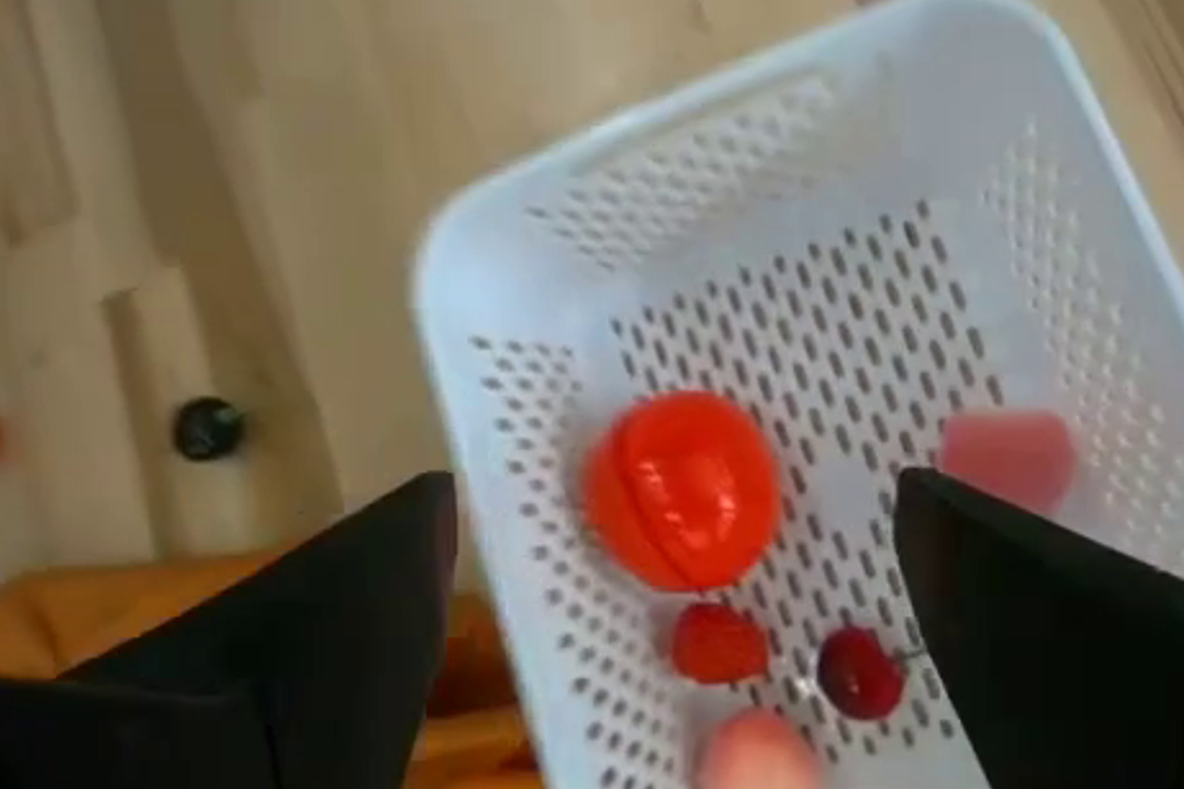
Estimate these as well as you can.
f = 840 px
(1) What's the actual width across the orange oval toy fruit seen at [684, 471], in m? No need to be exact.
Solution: 0.05
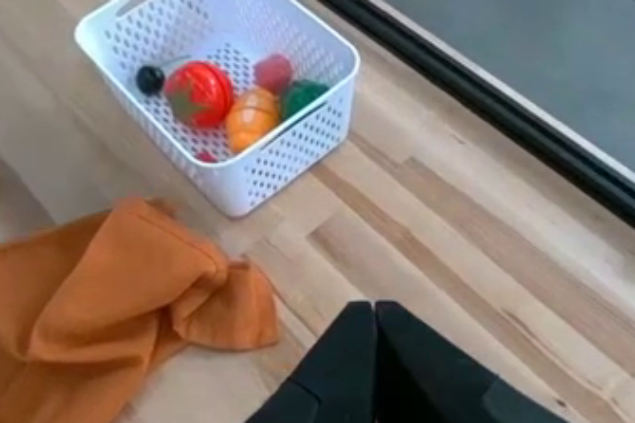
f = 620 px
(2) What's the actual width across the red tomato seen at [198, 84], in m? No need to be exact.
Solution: 0.05
